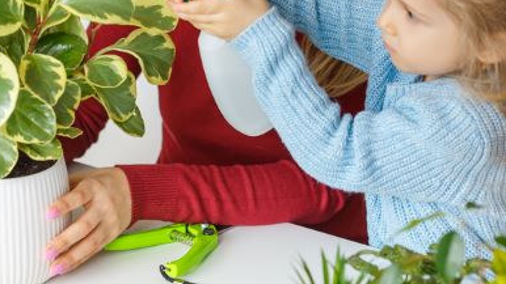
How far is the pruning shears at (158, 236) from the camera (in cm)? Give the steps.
Opposite edges: (104, 248), (216, 248)
Real size across the view ≈ 11.6 cm
Size in the image = 216 − 104 = 112 px
Focal length ≈ 1110 px
Distance from the camera = focal length × real size / size in the image = 1110 × 11.6 / 112 = 115.0 cm
